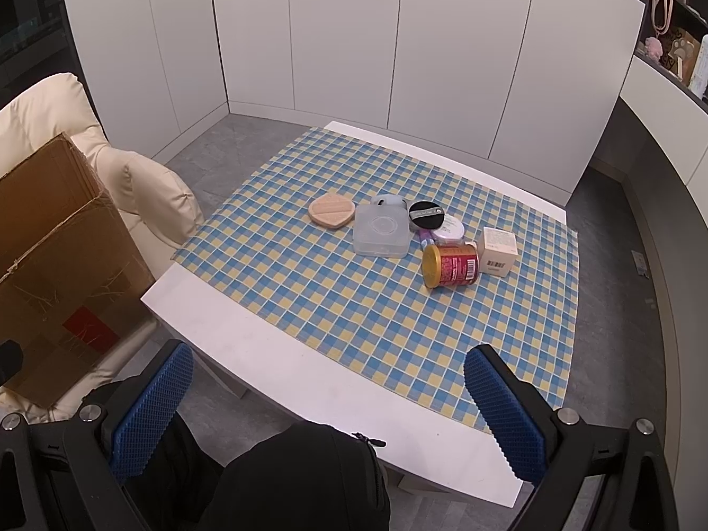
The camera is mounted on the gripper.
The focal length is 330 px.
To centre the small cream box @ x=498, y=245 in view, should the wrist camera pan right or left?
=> right
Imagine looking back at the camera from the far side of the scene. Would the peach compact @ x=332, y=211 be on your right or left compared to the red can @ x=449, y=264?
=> right
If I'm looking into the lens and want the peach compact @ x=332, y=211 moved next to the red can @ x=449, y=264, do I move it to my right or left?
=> left
